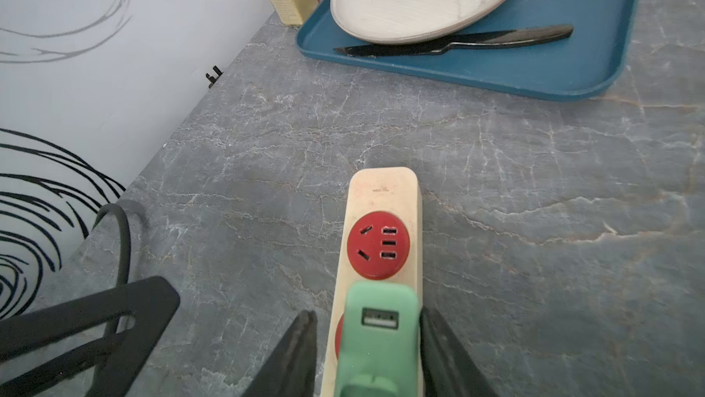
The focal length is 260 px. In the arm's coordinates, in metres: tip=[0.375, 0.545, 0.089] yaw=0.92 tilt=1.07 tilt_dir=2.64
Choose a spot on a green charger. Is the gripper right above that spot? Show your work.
Green charger: pixel (379, 349)
Where the gripper would land: (369, 322)
Offset right in the image ≈ 0.006 m
Offset up in the image ≈ -0.008 m
Image right, in the arm's axes = (cos(yaw), sin(yaw)) = (cos(0.92), sin(0.92)) = (0.606, 0.796)
Image up, in the arm's axes = (-sin(yaw), cos(yaw)) = (-0.796, 0.606)
Move = offset right · image right + offset up · image up = 0.006 · (0.606, 0.796) + (-0.008) · (-0.796, 0.606) = (0.010, 0.000) m
New position = tip + move = (0.375, 0.545) + (0.010, 0.000) = (0.385, 0.545) m
Distance to move = √(0.010² + 0.000²) = 0.010 m
Lined up (within 0.02 m)? 0.010 < 0.02, so yes
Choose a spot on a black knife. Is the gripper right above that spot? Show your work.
Black knife: pixel (467, 42)
Where the gripper would land: (369, 322)
Offset right in the image ≈ 0.076 m
Offset up in the image ≈ 0.212 m
Image right, in the arm's axes = (cos(yaw), sin(yaw)) = (cos(0.92), sin(0.92)) = (0.606, 0.796)
Image up, in the arm's axes = (-sin(yaw), cos(yaw)) = (-0.796, 0.606)
Move = offset right · image right + offset up · image up = 0.076 · (0.606, 0.796) + 0.212 · (-0.796, 0.606) = (-0.123, 0.189) m
New position = tip + move = (0.375, 0.545) + (-0.123, 0.189) = (0.252, 0.734) m
Distance to move = √((-0.123)² + 0.189²) = 0.225 m
Lined up (within 0.02 m)? 0.225 ≥ 0.02, so no
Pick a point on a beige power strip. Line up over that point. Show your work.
Beige power strip: pixel (381, 191)
Where the gripper would land: (369, 322)
Offset right in the image ≈ -0.002 m
Offset up in the image ≈ 0.072 m
Image right, in the arm's axes = (cos(yaw), sin(yaw)) = (cos(0.92), sin(0.92)) = (0.606, 0.796)
Image up, in the arm's axes = (-sin(yaw), cos(yaw)) = (-0.796, 0.606)
Move = offset right · image right + offset up · image up = -0.002 · (0.606, 0.796) + 0.072 · (-0.796, 0.606) = (-0.059, 0.042) m
New position = tip + move = (0.375, 0.545) + (-0.059, 0.042) = (0.316, 0.587) m
Distance to move = √((-0.059)² + 0.042²) = 0.072 m
Lined up to begin with (within 0.02 m)? 0.072 ≥ 0.02, so no
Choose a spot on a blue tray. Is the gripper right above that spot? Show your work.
Blue tray: pixel (568, 73)
Where the gripper would land: (369, 322)
Offset right in the image ≈ 0.139 m
Offset up in the image ≈ 0.159 m
Image right, in the arm's axes = (cos(yaw), sin(yaw)) = (cos(0.92), sin(0.92)) = (0.606, 0.796)
Image up, in the arm's axes = (-sin(yaw), cos(yaw)) = (-0.796, 0.606)
Move = offset right · image right + offset up · image up = 0.139 · (0.606, 0.796) + 0.159 · (-0.796, 0.606) = (-0.042, 0.207) m
New position = tip + move = (0.375, 0.545) + (-0.042, 0.207) = (0.333, 0.752) m
Distance to move = √((-0.042)² + 0.207²) = 0.211 m
Lined up (within 0.02 m)? 0.211 ≥ 0.02, so no
